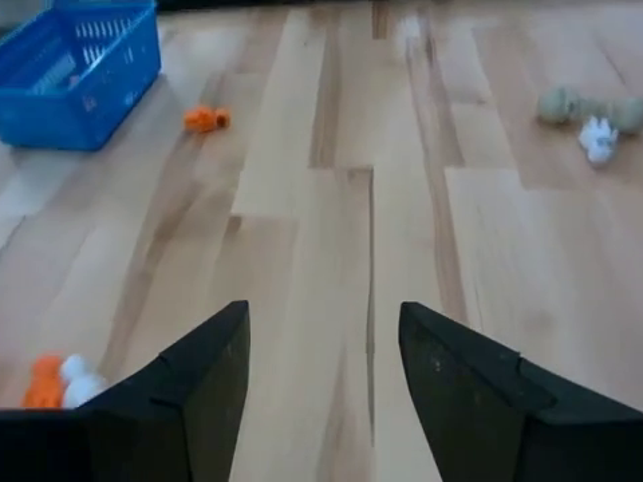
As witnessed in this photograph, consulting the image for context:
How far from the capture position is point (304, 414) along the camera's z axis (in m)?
0.184

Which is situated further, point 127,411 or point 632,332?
point 632,332

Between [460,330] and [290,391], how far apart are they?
4.66 inches

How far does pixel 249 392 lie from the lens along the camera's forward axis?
190mm

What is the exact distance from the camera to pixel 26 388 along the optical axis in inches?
7.67

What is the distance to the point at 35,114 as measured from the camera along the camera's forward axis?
288 mm

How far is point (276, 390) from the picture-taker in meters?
0.191

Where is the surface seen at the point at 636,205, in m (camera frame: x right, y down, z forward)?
(0.173, -0.019, 0.252)

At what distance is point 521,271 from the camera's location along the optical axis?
0.227 m

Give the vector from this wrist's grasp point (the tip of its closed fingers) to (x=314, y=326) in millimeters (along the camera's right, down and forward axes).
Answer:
(-5, 21, 102)

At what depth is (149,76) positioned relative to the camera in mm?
372

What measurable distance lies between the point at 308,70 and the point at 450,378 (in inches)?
13.52

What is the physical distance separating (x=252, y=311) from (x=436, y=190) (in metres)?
0.133

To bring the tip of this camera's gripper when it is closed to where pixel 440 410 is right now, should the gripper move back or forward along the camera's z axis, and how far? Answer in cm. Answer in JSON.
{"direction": "back", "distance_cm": 2.4}

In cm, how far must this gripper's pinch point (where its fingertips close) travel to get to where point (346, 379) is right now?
9.3

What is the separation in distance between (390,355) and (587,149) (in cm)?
19.0

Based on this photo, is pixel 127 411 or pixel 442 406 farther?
pixel 442 406

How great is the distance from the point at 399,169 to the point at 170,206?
0.490 ft

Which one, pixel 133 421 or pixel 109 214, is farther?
pixel 109 214

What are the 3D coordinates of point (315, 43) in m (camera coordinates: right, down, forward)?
(-0.006, -0.185, 0.408)

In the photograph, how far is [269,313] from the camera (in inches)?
8.54

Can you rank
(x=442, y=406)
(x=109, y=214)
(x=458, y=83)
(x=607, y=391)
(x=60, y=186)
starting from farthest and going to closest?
1. (x=458, y=83)
2. (x=60, y=186)
3. (x=109, y=214)
4. (x=607, y=391)
5. (x=442, y=406)

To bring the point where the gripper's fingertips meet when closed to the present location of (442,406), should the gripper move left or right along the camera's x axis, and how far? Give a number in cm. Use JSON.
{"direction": "right", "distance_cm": 2.2}

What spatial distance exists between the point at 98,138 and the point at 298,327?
0.725 feet

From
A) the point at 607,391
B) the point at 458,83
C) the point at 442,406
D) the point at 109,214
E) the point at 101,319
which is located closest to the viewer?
the point at 442,406

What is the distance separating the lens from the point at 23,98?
27.5cm

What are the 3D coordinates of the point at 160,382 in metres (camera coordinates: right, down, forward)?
(-0.024, 0.021, 0.063)
